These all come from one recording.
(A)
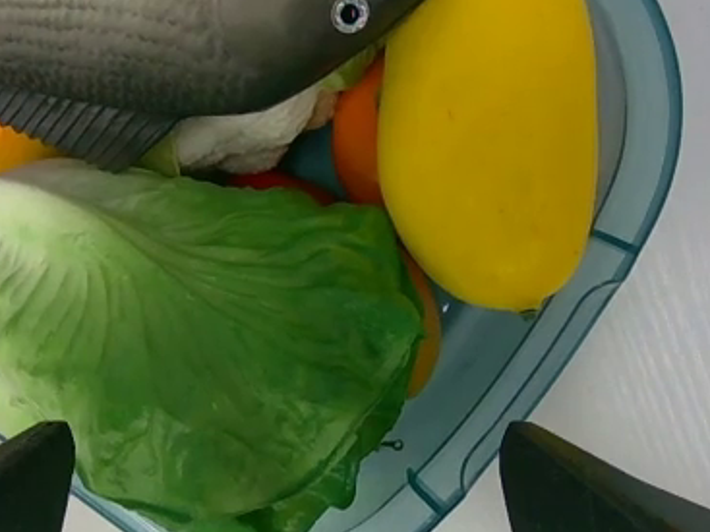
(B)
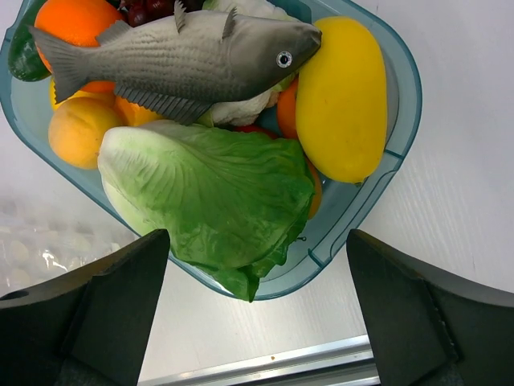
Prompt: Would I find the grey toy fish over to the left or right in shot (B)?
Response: left

